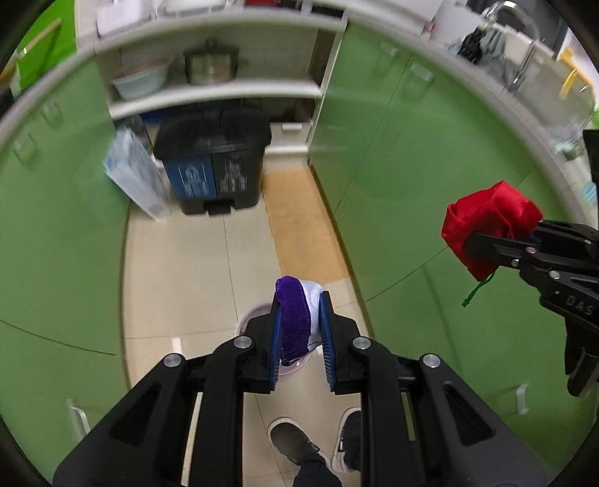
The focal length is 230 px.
1. I wonder if the point at (x=182, y=235) is further away from the camera than the point at (x=390, y=369). Return a boolean.
true
2. How far off is the point at (x=388, y=221) from whoever took this picture? Roughly is fine.
62 cm
3. Work out whether the point at (x=210, y=221) or the point at (x=269, y=132) is the more distant one.
the point at (x=210, y=221)
4. The point at (x=271, y=244) and the point at (x=269, y=132): distance? Roughly is fine.
44 cm
5. The point at (x=271, y=244) is how far from the camera? Roughly is fine.
93 cm
6. Quick sanity check: the point at (x=115, y=332) more than 100 cm out from the camera? Return a boolean.
false
